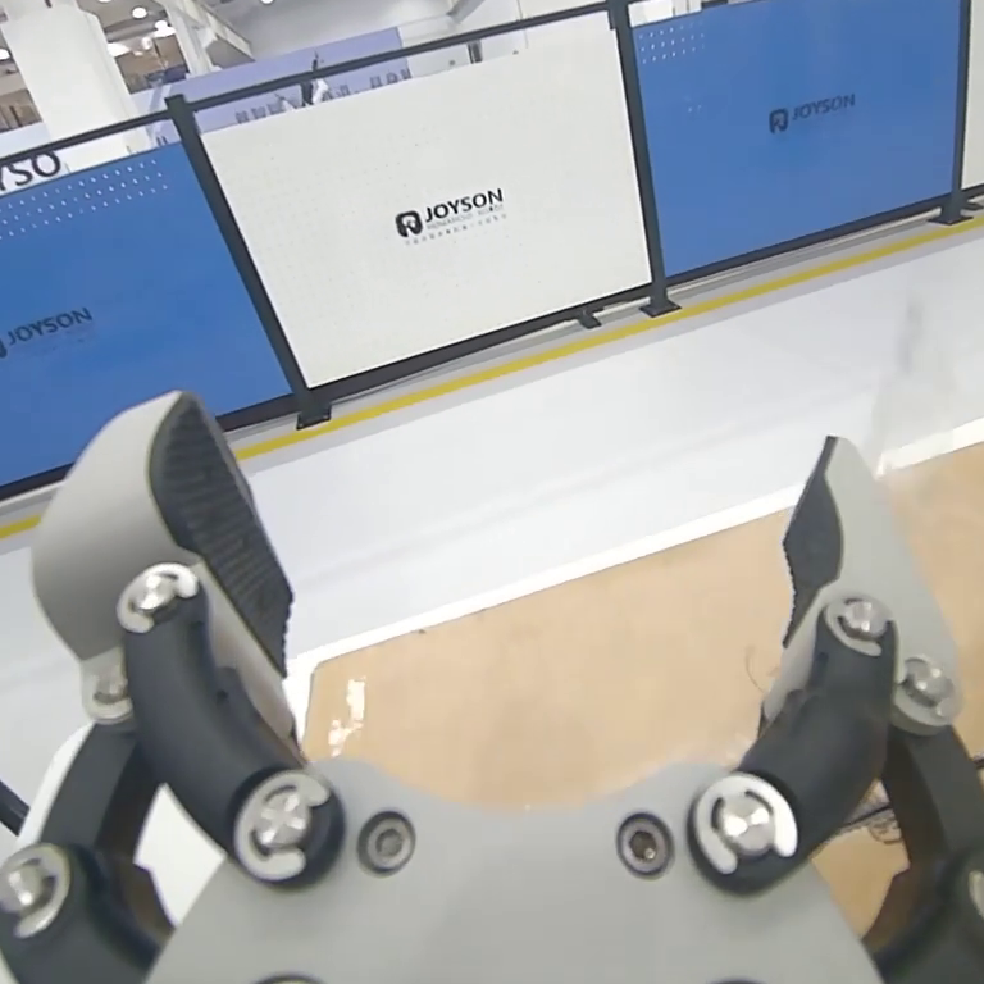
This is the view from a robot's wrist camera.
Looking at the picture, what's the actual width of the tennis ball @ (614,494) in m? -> Not in view
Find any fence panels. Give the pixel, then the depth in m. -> (426,249), 2.34 m
